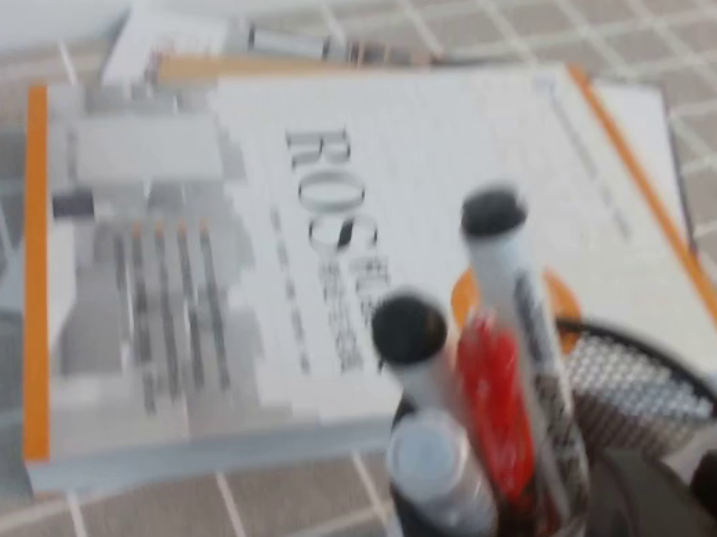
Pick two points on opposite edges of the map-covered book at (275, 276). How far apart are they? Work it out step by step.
Actual span: about 27.1 cm
Edge pixels: (26, 289), (691, 257)
Span in pixels = sqrt((691 - 26)^2 + (289 - 257)^2) = 666 px
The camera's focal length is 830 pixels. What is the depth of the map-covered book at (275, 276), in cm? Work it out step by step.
Distance = focal length * actual span / span in pixels = 830 * 27.1 / 666 = 33.8 cm
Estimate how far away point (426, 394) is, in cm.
17.0
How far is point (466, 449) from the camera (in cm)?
15.3
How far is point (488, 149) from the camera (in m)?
0.390
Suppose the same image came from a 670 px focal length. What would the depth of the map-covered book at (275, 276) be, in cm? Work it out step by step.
Distance = focal length * actual span / span in pixels = 670 * 27.1 / 666 = 27.3 cm
